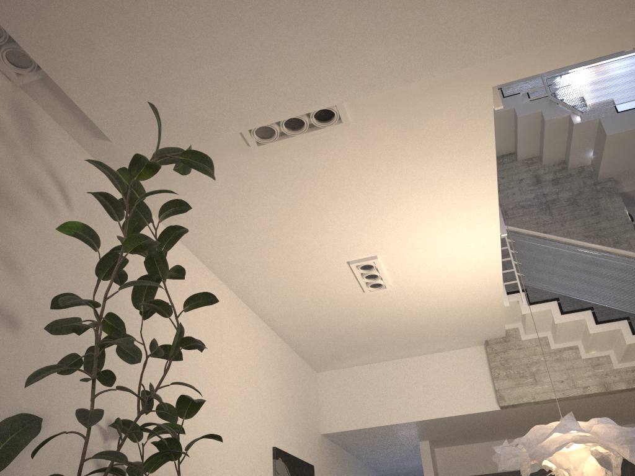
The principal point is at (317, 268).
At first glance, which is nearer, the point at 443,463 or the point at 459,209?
the point at 459,209

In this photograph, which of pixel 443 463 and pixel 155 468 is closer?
pixel 155 468

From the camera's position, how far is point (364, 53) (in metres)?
2.81

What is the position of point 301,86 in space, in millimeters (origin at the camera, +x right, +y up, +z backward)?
(-89, 983, -2969)

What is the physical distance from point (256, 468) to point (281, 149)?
116 inches

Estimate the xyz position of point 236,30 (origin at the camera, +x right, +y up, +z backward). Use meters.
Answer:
(-0.39, 1.15, -2.64)

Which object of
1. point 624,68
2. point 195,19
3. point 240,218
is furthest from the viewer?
point 624,68

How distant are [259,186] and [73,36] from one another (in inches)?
61.9

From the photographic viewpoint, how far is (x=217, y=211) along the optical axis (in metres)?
4.12

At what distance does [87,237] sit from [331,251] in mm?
2365

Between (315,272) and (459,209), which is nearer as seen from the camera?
(459,209)

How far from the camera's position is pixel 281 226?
4.35 metres

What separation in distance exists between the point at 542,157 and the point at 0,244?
6867mm

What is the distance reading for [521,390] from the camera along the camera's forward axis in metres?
6.38

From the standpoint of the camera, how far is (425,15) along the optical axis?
264 centimetres

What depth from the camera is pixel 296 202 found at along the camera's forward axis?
4081 mm

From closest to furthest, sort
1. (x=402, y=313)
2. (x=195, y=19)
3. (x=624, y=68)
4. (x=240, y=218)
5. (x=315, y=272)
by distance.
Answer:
(x=195, y=19)
(x=240, y=218)
(x=315, y=272)
(x=402, y=313)
(x=624, y=68)

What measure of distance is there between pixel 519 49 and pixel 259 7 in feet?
4.45

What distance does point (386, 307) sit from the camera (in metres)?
5.77

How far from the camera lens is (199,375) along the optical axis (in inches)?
169

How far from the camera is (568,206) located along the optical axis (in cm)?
725

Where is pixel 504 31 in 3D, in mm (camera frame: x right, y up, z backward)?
(936, 1183, -2748)

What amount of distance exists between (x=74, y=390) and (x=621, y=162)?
687 cm
